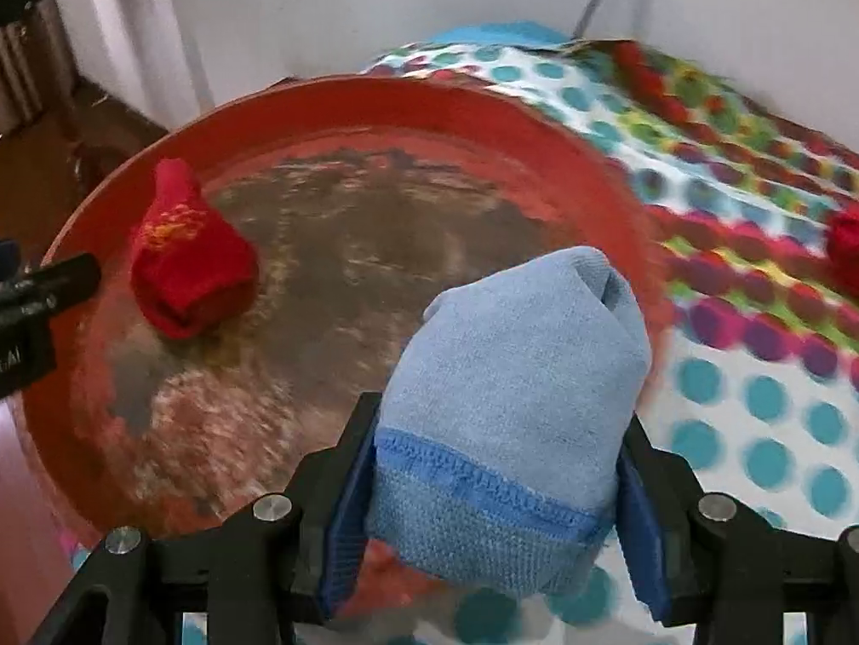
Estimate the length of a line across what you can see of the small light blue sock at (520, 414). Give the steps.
Actual size ≈ 4.7 cm
Edges: (388, 383), (621, 438)
Size in pixels = √((621 - 388)² + (438 - 383)²) = 239 px
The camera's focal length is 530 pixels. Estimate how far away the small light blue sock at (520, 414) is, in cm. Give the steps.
Distance from the camera = focal length × actual size / size in pixels = 530 × 4.7 / 239 = 10.4 cm
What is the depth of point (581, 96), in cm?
36.1
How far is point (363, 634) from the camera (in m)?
0.152
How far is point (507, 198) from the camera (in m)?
0.309
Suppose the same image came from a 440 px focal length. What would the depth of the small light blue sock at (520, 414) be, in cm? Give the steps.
Distance from the camera = focal length × actual size / size in pixels = 440 × 4.7 / 239 = 8.7 cm
